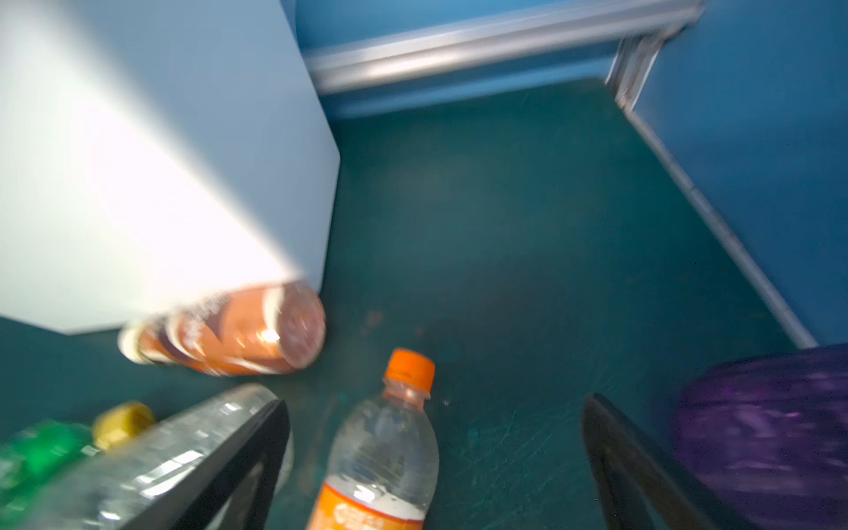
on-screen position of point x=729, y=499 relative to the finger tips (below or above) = below
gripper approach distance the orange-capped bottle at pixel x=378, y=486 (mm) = 19
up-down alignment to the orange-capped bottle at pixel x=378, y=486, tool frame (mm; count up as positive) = -78
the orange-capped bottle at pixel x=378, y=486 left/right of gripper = left
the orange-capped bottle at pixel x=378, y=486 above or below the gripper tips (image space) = below
